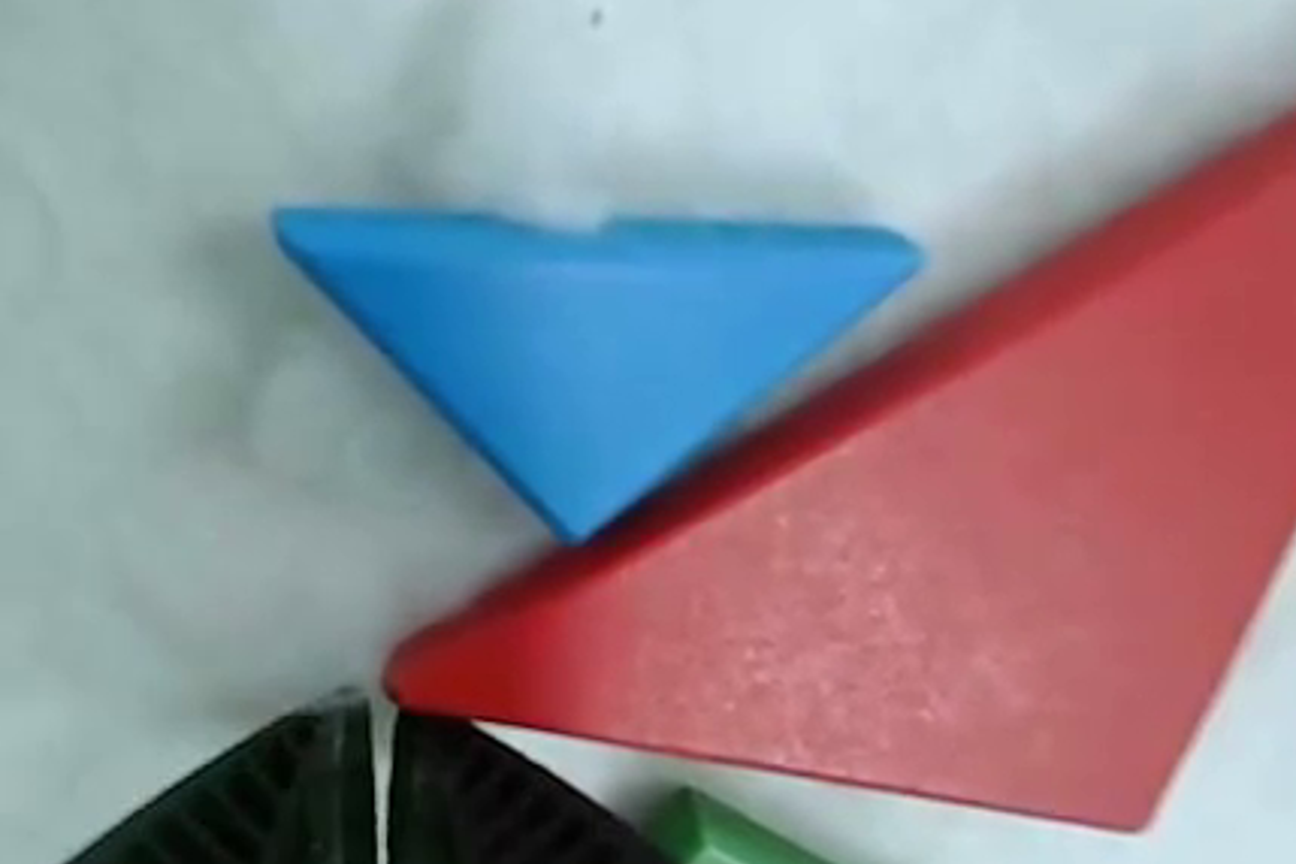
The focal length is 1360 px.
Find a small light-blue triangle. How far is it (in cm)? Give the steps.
Pixel: (587, 357)
Opposite edges: (588, 536), (598, 232)
Size in the image = sqrt((598 - 588)^2 + (536 - 232)^2) = 304 px
True size: about 2.4 cm
Depth = focal length * true size / size in the image = 1360 * 2.4 / 304 = 10.7 cm
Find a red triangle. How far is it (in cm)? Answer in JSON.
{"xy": [971, 584], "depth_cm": 11.1}
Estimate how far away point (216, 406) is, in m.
0.112
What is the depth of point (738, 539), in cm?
10.9
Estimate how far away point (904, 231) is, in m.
0.108
